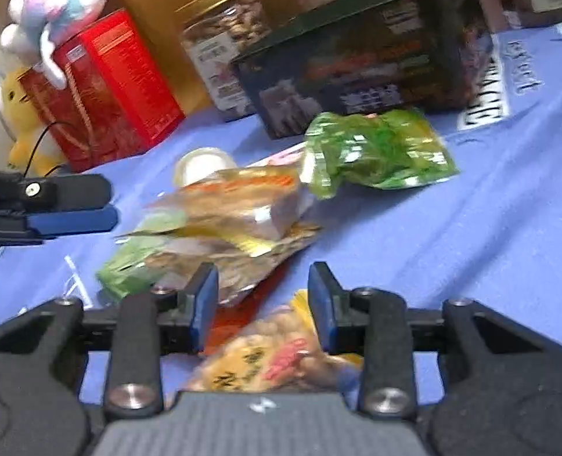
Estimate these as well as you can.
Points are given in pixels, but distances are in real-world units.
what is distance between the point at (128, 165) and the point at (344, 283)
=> Approx. 16.6 in
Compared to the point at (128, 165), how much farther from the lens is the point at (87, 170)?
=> Approx. 4.0 in
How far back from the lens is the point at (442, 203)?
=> Approx. 7.8 in
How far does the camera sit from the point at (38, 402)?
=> Approx. 2.1 in
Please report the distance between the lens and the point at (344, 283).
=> Approx. 7.7 in
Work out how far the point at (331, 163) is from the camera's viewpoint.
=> Approx. 9.0 in
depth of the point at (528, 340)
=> Approx. 2.8 in
